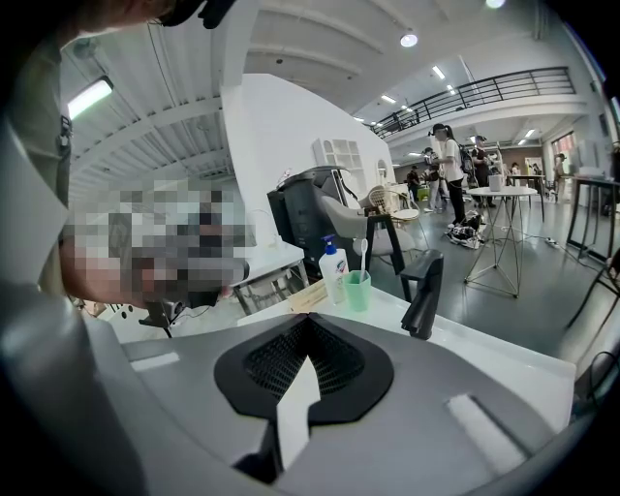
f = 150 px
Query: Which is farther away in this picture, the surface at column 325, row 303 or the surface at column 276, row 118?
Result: the surface at column 276, row 118
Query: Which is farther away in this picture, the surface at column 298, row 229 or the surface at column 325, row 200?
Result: the surface at column 298, row 229
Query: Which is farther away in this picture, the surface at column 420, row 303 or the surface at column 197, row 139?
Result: the surface at column 197, row 139
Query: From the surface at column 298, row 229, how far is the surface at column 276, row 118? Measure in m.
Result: 2.06m
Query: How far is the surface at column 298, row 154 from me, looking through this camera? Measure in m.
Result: 2.24m
